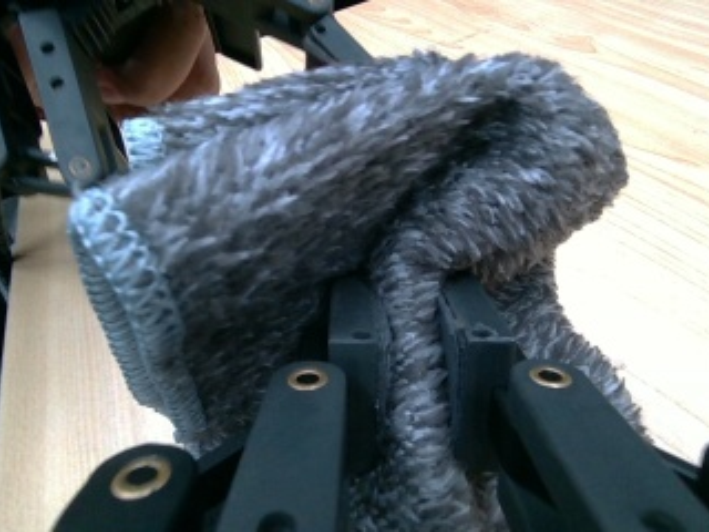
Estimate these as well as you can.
I'd like the distance from the camera to the point at (216, 484).
A: 0.044 m B: 0.063 m
B
is the point at (151, 275) nearer to camera compared to the point at (145, 65)
A: Yes B: No
A
Kindly provide the distance between the point at (151, 275) and the point at (705, 156).
A: 0.515 m B: 0.162 m C: 0.288 m
C
